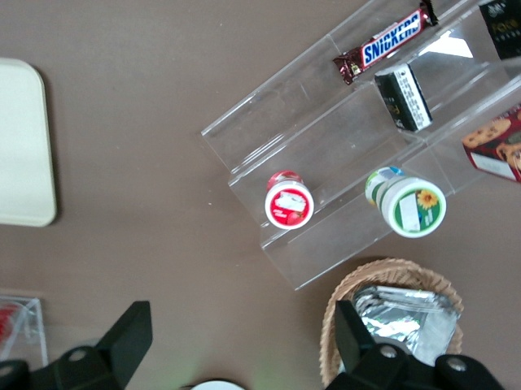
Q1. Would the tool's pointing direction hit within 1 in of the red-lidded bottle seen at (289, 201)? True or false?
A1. False

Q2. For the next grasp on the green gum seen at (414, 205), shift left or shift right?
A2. Going by the photo, right.

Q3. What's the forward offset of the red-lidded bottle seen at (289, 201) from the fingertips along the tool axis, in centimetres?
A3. Still 20.3 cm.

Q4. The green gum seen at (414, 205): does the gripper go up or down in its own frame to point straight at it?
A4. Move the gripper up.

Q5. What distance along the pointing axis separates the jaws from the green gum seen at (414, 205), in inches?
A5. 5.5 in or so.

